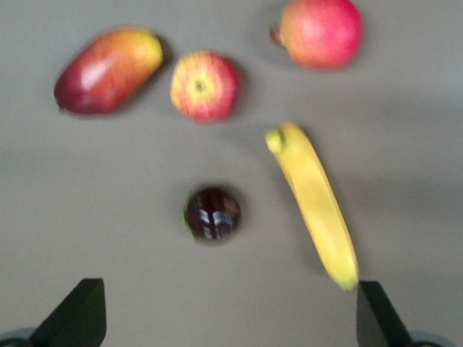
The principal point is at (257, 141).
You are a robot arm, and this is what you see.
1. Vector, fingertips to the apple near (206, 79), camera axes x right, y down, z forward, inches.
(-1.5, -4.8, 9.4)
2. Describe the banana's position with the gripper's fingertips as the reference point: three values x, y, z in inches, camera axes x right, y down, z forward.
(1.6, -2.3, 9.4)
